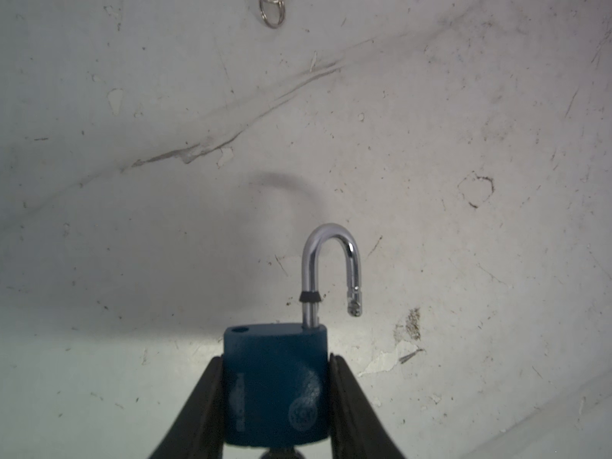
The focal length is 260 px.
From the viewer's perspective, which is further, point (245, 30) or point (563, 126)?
point (563, 126)

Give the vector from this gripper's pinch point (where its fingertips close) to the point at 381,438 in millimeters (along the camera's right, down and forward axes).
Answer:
(29, -4, -30)

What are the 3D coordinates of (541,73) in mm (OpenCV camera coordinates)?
(143, -89, 174)

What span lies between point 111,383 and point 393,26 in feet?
0.751

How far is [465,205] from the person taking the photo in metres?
0.166

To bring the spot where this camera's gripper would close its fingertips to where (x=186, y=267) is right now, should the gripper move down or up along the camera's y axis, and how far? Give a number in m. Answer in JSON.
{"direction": "up", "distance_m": 0.031}

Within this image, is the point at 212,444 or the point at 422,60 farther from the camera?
the point at 422,60

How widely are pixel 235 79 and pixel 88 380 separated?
0.157 metres

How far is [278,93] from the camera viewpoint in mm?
132

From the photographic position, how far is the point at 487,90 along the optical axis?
0.165 meters

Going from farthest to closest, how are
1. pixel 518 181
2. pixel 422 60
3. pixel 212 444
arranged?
pixel 518 181, pixel 422 60, pixel 212 444

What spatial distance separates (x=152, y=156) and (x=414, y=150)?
5.57 inches

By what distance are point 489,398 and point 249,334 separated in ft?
0.581

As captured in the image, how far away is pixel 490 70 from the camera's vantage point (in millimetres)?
164

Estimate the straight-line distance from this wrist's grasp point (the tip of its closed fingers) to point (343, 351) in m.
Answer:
0.068

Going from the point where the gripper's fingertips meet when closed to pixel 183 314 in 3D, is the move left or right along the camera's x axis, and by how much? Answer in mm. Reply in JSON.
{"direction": "left", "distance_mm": 51}

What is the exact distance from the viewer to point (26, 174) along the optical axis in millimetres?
104

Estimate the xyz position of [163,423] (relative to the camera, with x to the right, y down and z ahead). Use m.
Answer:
(-0.074, 0.093, 0.127)

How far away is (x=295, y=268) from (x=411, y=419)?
115mm

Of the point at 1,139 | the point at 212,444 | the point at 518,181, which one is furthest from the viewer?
the point at 518,181

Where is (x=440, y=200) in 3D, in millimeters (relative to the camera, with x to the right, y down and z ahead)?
(77, -16, 161)

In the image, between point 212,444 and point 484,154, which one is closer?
point 212,444

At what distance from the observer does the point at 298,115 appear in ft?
0.445

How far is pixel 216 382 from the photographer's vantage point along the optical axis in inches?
3.08

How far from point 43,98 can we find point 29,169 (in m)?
0.031

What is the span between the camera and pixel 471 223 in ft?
0.551

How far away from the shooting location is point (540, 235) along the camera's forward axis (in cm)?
18.2
